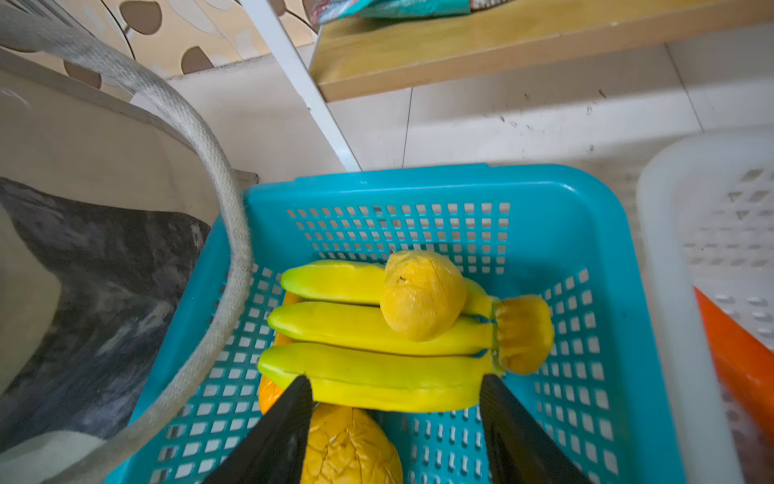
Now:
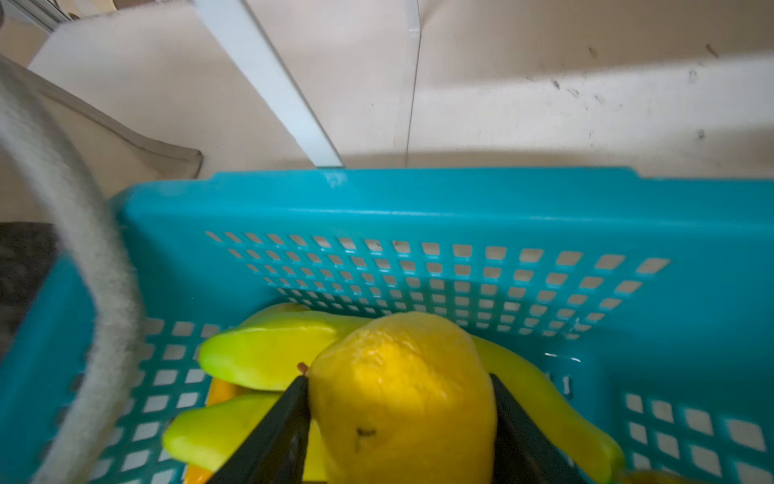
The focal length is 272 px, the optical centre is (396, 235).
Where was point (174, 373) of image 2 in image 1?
[263, 297]
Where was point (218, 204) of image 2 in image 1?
[298, 192]
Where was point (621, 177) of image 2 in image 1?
[482, 166]
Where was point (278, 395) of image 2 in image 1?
[323, 300]
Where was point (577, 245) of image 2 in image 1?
[469, 199]
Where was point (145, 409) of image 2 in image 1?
[249, 314]
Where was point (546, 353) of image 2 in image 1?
[490, 286]
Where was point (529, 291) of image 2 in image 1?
[462, 234]
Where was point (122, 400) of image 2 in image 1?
[246, 296]
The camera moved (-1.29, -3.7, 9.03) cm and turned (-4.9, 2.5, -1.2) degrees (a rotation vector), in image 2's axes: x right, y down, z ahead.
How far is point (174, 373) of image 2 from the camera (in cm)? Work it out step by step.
Match in image 1: (263, 297)
Lens distortion: small, but non-square pixels can throw off triangulation
Depth by eye ≈ 13.4 cm
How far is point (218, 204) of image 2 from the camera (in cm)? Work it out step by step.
Match in image 1: (298, 192)
Lens distortion: small
Without the rotation = (298, 192) rotated by (4.9, -2.5, 1.2) degrees = (284, 165)
Shift in x = 284 - 218 = 66 px
Pixels from centre = 284 - 396 = -112 px
Depth = (focal length × move right - pixels from centre × move ahead) / shift = (272 × (-1.29) - (-112) × 9.03) / 66 = (-350.88 - (-1011.36)) / 66 = 660.48 / 66 = 10.0 cm
